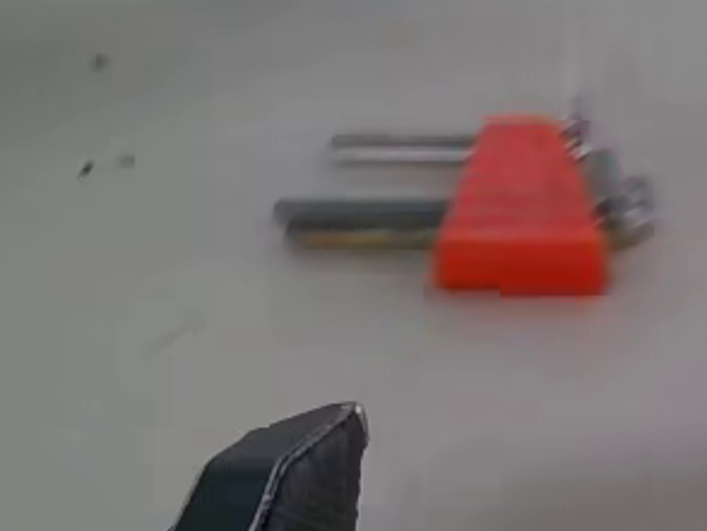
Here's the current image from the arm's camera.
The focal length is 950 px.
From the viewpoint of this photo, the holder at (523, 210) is 18.8 centimetres away.
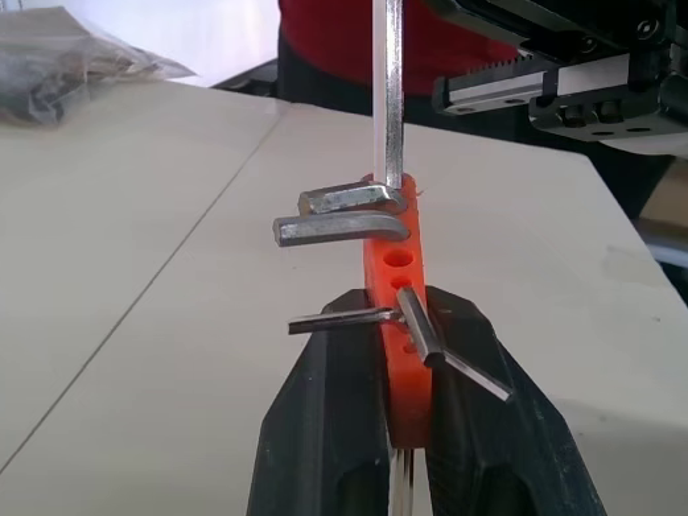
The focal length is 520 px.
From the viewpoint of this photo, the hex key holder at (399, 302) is 7.5 centimetres away.
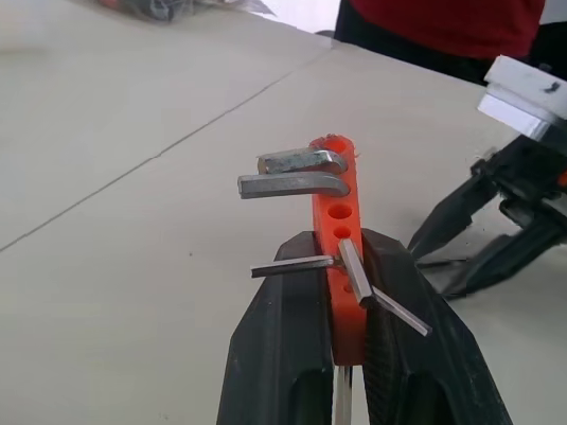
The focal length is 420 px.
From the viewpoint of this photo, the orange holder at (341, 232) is 8.2 centimetres away.
